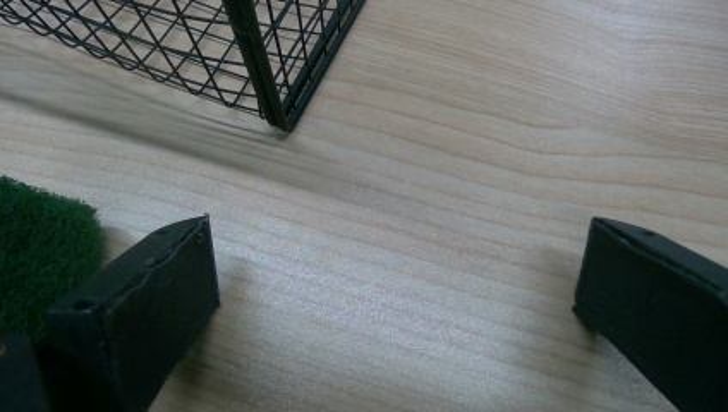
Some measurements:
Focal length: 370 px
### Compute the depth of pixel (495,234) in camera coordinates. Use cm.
10.3 centimetres

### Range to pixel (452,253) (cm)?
10.1 centimetres

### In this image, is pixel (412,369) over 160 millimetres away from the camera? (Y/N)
N

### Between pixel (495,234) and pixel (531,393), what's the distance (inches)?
1.6 inches

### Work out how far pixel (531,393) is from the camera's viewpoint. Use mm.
86 millimetres

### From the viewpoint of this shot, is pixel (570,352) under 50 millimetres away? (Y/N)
N

